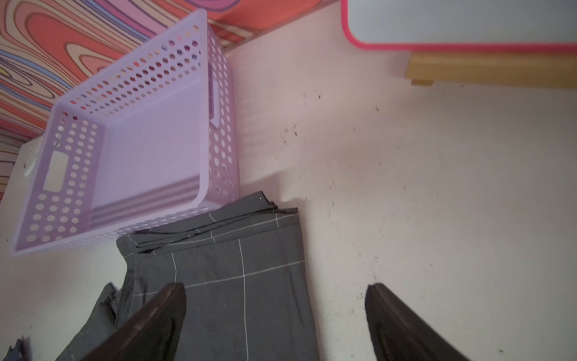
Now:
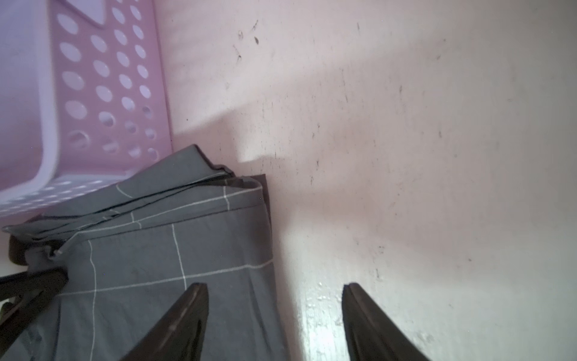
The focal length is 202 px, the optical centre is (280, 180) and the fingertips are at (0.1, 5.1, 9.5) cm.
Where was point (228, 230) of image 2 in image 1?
[277, 241]
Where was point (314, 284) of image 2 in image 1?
[332, 284]
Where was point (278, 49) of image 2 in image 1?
[308, 138]
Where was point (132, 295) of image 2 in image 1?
[205, 289]
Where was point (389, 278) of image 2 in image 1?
[382, 279]
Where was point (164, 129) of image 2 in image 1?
[236, 181]
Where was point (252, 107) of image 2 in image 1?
[292, 170]
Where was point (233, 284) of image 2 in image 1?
[279, 278]
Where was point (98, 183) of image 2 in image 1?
[204, 210]
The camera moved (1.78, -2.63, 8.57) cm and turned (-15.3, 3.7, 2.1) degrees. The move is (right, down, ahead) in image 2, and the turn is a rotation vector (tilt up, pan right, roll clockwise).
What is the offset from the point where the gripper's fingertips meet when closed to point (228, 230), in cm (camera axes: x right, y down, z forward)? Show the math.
In image 1: (277, 241)
Lens distortion: small
Without the rotation = (277, 241) rotated by (15.3, -3.7, -2.1) degrees = (265, 186)
Parallax in y = 186 - 230 = -44 px
Pixels from centre = 186 - 180 = 6 px
Depth = (focal length · move down - pixels from centre · move ahead) / parallax = (202 · (-2.63) - 6 · 8.57) / (-44) = (-531.26 - 51.42) / (-44) = -582.68 / (-44) = 13.2 cm
Right of the camera ≈ -3.4 cm
Down from the camera ≈ 3.1 cm
From the fingertips = (right, down, depth) - fingertips = (-3.4, 3.1, 13.2) - (0.1, 5.1, 9.5) = (-3.5, -2.0, 3.7) cm
Between the fingers? no
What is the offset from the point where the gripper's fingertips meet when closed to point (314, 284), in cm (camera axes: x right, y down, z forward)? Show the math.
In image 1: (332, 284)
Lens distortion: small
Without the rotation = (332, 284) rotated by (15.3, -3.7, -2.1) degrees = (317, 220)
Parallax in y = 220 - 284 = -64 px
Pixels from centre = 220 - 180 = 40 px
Depth = (focal length · move down - pixels from centre · move ahead) / parallax = (202 · (-2.63) - 40 · 8.57) / (-64) = (-531.26 - 342.8) / (-64) = -874.06 / (-64) = 13.7 cm
Right of the camera ≈ 2.3 cm
Down from the camera ≈ 6.6 cm
From the fingertips = (right, down, depth) - fingertips = (2.3, 6.6, 13.7) - (0.1, 5.1, 9.5) = (2.2, 1.5, 4.2) cm
Between the fingers? no
